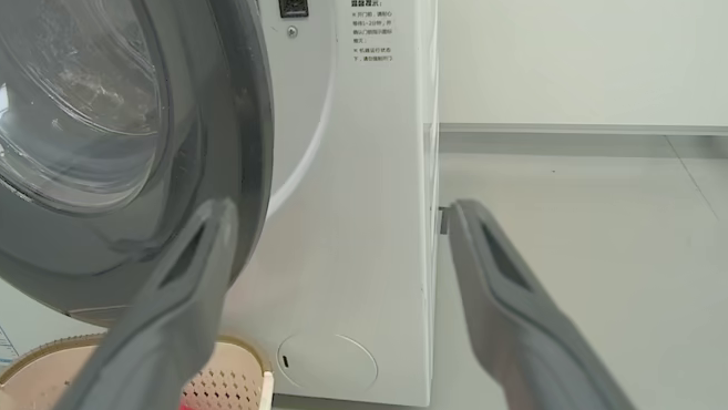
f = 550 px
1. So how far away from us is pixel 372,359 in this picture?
54.8 cm
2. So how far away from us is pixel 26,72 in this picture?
46.0 cm
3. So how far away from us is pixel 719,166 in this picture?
100.3 cm
